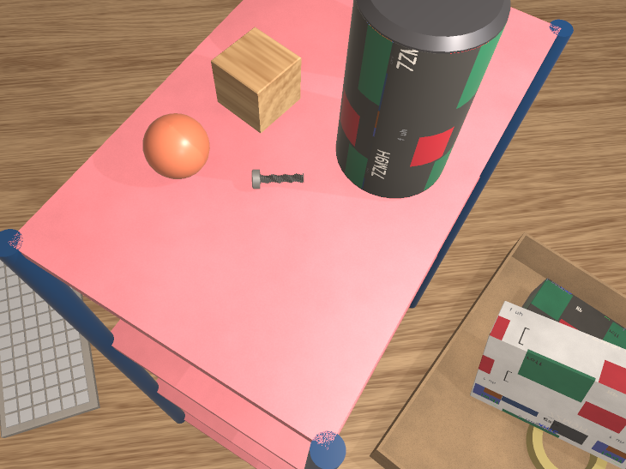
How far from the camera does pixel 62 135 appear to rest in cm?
101.7

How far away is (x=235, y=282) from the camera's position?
11.94 inches

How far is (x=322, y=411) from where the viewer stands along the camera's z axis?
0.900 feet

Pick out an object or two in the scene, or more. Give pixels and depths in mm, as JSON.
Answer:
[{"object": "block", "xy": [257, 79], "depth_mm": 320}, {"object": "bolt", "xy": [273, 178], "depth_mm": 325}, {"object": "can", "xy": [414, 72], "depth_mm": 236}, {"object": "box", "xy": [568, 384], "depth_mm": 684}]

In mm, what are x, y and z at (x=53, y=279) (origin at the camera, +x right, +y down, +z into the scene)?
(-160, 28, 351)

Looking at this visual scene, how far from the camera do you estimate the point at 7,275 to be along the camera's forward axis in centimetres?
87.4

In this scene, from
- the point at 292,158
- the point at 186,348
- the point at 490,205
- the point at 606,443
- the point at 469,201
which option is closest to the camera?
the point at 186,348

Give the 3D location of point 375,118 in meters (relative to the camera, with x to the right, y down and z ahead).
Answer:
(0.030, -0.055, 0.271)

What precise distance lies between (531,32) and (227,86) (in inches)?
8.66

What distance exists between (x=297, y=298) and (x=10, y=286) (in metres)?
0.73

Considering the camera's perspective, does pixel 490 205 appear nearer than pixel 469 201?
No

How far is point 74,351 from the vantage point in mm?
824

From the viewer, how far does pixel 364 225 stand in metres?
0.32

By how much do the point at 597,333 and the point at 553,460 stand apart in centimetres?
18.8

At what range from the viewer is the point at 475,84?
0.838ft

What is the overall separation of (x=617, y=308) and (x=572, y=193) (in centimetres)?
23.2

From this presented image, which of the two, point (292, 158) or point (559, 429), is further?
point (559, 429)

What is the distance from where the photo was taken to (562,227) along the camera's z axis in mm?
969
